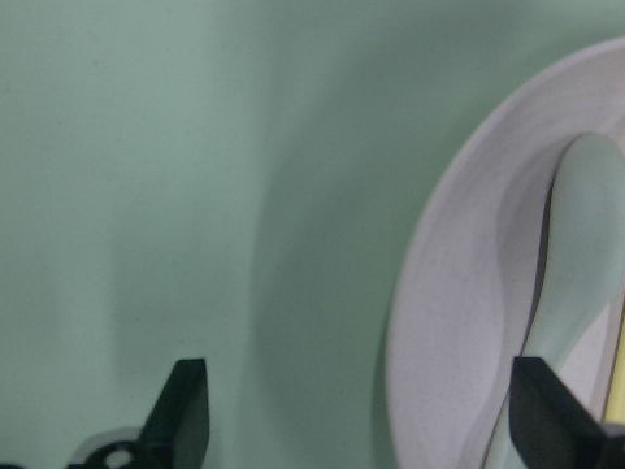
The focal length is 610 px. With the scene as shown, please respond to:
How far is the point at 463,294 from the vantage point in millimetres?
196

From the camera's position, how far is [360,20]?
0.592 ft

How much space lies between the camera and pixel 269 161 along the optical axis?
0.176 m

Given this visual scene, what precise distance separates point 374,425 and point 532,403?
6.5 cm

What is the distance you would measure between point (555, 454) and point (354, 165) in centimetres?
9.5

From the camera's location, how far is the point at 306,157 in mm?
179

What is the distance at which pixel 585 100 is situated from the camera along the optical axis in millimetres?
197

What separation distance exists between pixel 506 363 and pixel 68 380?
0.451 ft

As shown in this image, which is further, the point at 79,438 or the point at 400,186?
the point at 400,186

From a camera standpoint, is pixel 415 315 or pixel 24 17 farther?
pixel 415 315

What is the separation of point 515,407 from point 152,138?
0.117m

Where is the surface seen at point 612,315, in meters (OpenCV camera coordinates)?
(0.108, 0.029, 0.218)

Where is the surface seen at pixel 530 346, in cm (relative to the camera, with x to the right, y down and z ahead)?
(7.3, 3.8, 20.4)

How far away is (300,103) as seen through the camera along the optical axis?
17.7cm

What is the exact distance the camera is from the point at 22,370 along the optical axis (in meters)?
0.160

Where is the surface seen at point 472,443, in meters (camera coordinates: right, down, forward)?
(0.054, 0.071, 0.205)

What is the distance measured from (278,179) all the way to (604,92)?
11.1 cm

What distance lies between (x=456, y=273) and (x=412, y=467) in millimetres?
65

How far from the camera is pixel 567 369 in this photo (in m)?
0.214

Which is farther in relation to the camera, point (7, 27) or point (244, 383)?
point (244, 383)

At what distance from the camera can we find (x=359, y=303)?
18.7cm
